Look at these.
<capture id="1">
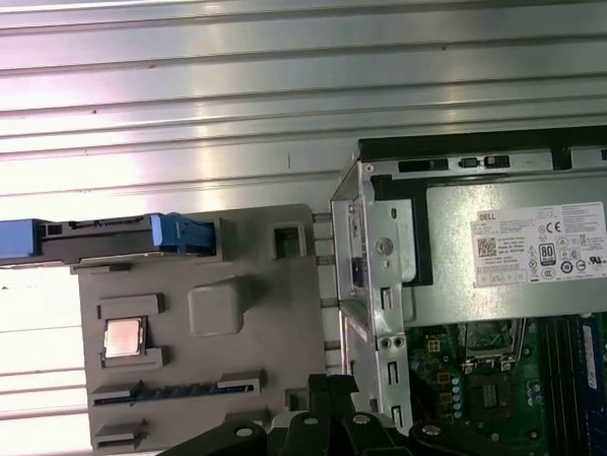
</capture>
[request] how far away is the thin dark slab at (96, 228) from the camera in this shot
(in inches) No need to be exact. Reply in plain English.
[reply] Somewhere near 9 inches.
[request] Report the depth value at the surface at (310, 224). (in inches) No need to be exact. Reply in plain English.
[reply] 15 inches, roughly.
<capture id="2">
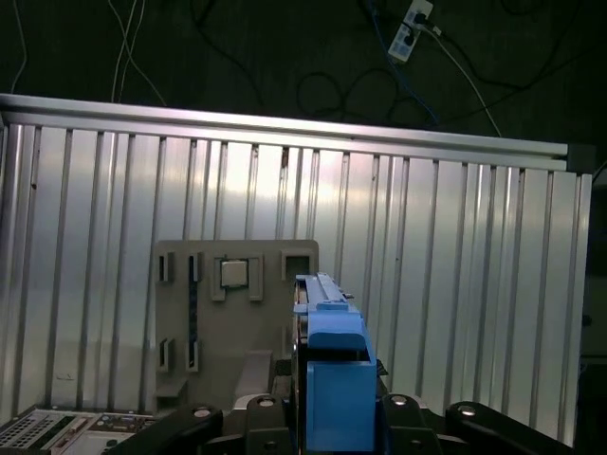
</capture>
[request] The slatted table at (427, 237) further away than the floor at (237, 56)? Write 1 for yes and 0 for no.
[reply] 0
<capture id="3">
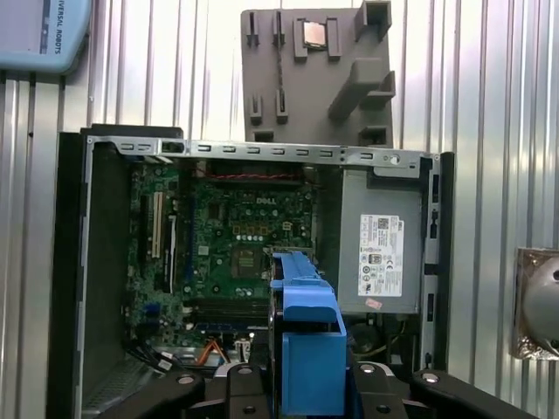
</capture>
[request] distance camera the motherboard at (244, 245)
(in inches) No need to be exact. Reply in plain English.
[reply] Somewhere near 18 inches.
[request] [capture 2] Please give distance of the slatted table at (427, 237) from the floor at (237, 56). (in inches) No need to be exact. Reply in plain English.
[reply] Roughly 44 inches.
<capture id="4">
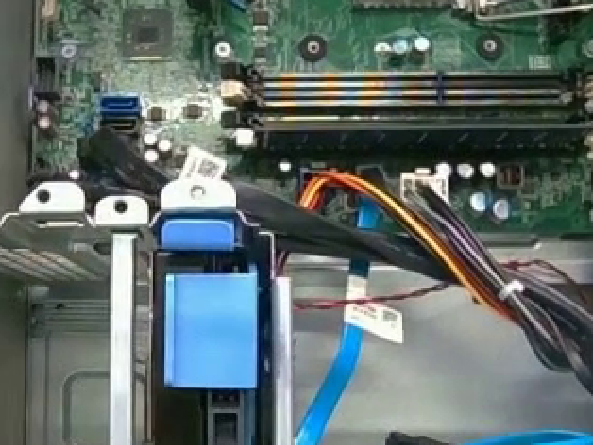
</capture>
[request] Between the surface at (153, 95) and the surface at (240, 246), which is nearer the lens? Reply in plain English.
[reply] The surface at (240, 246) is closer to the camera.
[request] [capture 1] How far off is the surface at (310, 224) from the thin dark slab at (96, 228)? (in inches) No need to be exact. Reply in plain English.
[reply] 8 inches or so.
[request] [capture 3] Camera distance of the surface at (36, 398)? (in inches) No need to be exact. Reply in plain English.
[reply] I'd say 19 inches.
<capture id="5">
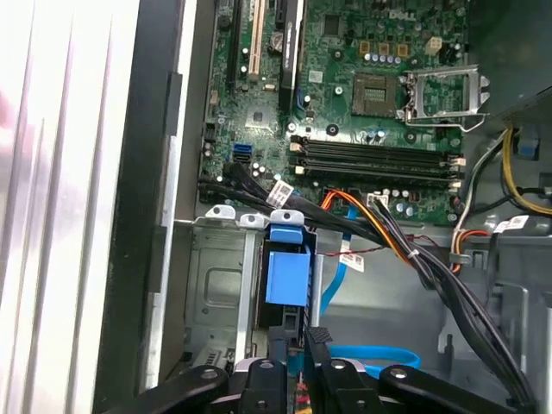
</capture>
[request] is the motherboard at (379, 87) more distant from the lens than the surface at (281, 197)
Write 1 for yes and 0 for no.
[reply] 1
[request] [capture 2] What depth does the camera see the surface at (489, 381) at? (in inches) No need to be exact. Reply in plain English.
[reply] 20 inches from the camera.
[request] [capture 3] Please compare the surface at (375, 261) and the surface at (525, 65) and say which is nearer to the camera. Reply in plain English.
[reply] I'd say the surface at (375, 261).
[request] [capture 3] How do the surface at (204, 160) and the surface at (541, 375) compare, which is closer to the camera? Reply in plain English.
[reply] The nearer one is the surface at (204, 160).
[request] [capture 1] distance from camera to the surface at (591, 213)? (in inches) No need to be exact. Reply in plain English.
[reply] The camera is 9 inches from the surface at (591, 213).
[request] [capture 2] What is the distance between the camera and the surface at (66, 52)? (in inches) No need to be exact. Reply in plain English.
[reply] Somewhere near 51 inches.
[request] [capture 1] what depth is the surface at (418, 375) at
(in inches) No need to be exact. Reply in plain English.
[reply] Estimated at 14 inches.
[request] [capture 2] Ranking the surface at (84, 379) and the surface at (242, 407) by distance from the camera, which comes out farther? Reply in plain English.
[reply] The farther one is the surface at (84, 379).
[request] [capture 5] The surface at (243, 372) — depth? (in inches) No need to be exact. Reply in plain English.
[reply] That's 5 inches.
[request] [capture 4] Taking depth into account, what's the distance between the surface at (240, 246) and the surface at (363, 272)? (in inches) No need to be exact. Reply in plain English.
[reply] roughly 4 inches
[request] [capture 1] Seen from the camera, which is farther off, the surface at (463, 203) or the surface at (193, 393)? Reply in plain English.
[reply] I'd go with the surface at (193, 393).
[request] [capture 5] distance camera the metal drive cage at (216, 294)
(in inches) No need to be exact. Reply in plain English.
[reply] Maybe 13 inches.
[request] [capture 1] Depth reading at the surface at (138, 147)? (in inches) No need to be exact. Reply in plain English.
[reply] 15 inches from the camera.
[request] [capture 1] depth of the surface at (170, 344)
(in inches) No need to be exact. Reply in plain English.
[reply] It's roughly 14 inches from the lens.
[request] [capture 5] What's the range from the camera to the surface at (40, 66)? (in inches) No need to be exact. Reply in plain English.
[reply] Roughly 14 inches.
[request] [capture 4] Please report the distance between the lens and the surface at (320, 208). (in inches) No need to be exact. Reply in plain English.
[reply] It's 11 inches away.
